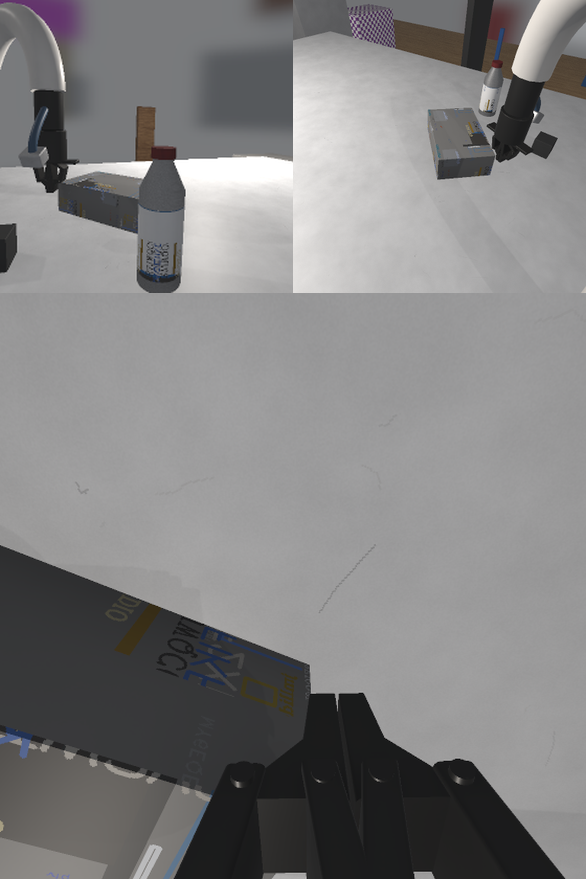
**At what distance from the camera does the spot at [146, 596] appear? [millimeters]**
136 mm.

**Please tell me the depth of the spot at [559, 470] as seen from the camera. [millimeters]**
115 mm.

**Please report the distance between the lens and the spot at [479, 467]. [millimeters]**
115 mm.

